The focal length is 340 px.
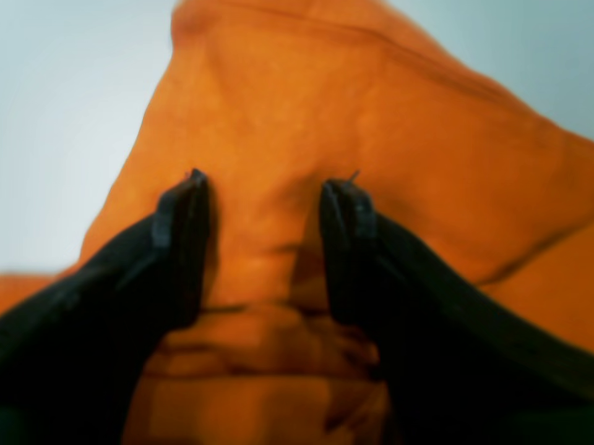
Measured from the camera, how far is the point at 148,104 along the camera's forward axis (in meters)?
0.140

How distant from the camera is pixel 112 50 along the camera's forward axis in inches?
5.67

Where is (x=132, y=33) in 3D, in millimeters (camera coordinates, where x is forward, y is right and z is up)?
(147, -75, 86)

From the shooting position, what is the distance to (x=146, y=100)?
0.140 metres

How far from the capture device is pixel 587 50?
17.2cm

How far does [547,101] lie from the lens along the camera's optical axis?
16.2cm

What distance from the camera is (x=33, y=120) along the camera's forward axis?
133mm

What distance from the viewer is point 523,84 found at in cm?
16.3

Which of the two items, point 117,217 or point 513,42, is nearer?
point 117,217

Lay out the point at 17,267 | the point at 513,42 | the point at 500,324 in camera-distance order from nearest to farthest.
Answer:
the point at 500,324 < the point at 17,267 < the point at 513,42

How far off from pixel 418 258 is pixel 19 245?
139 millimetres

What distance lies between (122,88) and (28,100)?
41mm

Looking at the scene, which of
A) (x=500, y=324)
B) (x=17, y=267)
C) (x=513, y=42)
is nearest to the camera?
(x=500, y=324)

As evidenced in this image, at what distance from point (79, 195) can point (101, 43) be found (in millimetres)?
72

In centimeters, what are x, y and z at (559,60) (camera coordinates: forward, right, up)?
(16.9, 12.4, 7.7)

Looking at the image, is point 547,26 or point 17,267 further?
point 547,26

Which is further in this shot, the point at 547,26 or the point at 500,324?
the point at 547,26

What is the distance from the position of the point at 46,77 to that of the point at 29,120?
21mm

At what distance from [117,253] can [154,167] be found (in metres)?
0.061

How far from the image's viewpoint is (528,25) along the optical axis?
17.2 centimetres

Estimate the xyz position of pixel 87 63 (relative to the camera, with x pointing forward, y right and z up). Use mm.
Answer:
(141, -93, 70)

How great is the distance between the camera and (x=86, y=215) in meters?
0.125

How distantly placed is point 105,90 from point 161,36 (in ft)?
0.117
